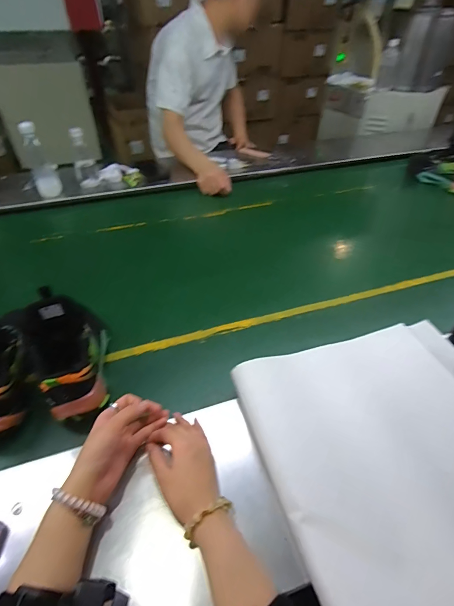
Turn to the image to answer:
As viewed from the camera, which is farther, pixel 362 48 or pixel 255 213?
pixel 362 48

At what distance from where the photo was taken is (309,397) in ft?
1.653

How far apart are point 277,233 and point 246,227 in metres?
0.109

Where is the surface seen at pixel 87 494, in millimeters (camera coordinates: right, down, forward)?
(-152, 210, 368)

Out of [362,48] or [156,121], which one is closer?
[156,121]

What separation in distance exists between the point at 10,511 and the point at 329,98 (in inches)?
67.80

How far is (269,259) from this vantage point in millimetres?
1109

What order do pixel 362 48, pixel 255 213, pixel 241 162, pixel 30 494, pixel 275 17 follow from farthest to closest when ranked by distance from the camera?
pixel 275 17 > pixel 362 48 > pixel 241 162 > pixel 255 213 > pixel 30 494

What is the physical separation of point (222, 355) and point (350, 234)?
26.95 inches

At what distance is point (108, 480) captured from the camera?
1.289 feet

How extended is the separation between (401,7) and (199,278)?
1.439m

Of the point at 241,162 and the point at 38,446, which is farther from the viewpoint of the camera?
the point at 241,162

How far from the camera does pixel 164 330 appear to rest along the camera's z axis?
3.218 ft

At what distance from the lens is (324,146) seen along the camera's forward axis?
1.619 m

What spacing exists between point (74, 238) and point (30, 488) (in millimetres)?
620

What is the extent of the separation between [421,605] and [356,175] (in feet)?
4.583

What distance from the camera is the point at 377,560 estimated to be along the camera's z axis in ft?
1.233

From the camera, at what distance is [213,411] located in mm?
688

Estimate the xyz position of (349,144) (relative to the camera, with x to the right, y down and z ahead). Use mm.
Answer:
(554, -715, 1518)

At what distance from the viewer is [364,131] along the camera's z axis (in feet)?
4.806

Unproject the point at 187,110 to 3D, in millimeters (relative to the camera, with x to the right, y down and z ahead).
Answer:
(-138, -676, 1179)

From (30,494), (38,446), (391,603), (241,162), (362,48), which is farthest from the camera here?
(362,48)

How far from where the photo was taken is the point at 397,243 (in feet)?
3.420
